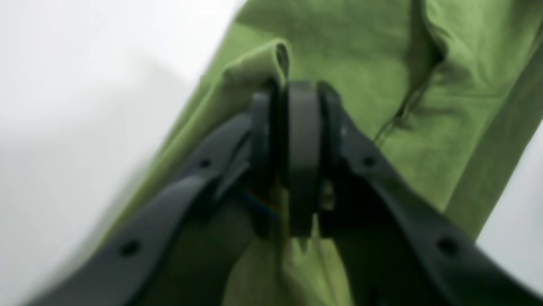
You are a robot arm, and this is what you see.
Question: Please tell me the depth of the T-shirt seen at [366, 9] as seen from the camera. I need it in millimetres. A rough figure will do. Use a full sentence.
Answer: The camera sees the T-shirt seen at [366, 9] at a depth of 166 millimeters.

Question: Let me check the distance from the surface at [532, 143] to the surface at [140, 64]. I need it in millimetres. A rough figure will do. Use a full sentence.
Answer: Between the surface at [532, 143] and the surface at [140, 64], the distance is 211 millimeters.

Question: Depth of the surface at [37, 137] from the viewer, in millimetres? A rough figure will do. Use a full sentence.
Answer: From the look of it, the surface at [37, 137] is 169 millimeters from the camera.

Question: Give me the depth of the surface at [503, 164]. I need it in millimetres. A rough figure will do. Use a full sentence.
Answer: Along the camera's viewing axis, the surface at [503, 164] is 193 millimeters out.

Question: Which is the more faraway one, the surface at [409, 198] or the surface at [532, 143]? Use a full sentence.
Answer: Of the surface at [409, 198] and the surface at [532, 143], the more remote from the camera is the surface at [532, 143].

Question: What's the camera's distance to the surface at [17, 247], in millimetres? A rough figure will do. Use a full sentence.
Answer: The estimated depth of the surface at [17, 247] from the camera is 176 millimeters.

